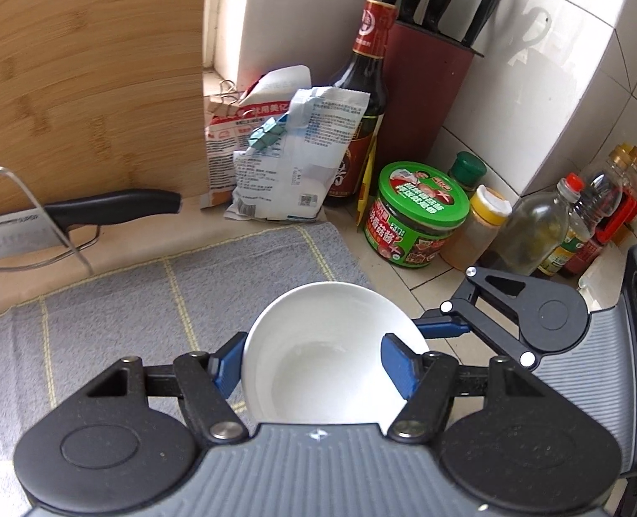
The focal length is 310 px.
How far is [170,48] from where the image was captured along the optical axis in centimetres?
19.3

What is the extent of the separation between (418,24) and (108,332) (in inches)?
18.58

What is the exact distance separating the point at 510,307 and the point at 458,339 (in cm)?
16.8

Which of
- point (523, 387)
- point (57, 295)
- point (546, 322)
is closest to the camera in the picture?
point (523, 387)

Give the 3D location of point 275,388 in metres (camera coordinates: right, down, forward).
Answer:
(-0.021, 0.063, 0.142)

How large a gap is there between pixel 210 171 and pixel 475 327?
28.5 cm

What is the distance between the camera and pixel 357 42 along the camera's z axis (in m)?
0.243

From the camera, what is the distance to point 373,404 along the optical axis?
0.156m

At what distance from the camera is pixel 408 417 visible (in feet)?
0.201

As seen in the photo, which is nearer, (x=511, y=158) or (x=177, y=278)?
(x=177, y=278)

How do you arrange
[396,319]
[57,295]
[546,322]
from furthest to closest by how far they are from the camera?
[57,295] > [396,319] > [546,322]

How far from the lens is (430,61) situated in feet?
0.886

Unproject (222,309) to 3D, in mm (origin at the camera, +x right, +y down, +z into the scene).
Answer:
(-85, 45, 266)

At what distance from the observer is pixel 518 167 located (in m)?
0.302

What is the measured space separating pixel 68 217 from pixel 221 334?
172 millimetres

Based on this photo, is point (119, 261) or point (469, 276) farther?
point (119, 261)

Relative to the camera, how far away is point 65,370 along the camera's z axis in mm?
190

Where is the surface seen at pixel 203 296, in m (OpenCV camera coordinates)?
(-0.105, 0.035, 0.270)

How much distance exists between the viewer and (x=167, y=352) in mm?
230

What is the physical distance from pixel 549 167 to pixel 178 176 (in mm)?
403

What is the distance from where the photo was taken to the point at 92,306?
23.3 cm

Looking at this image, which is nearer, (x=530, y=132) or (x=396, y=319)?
(x=396, y=319)

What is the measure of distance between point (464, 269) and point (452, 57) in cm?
25.3
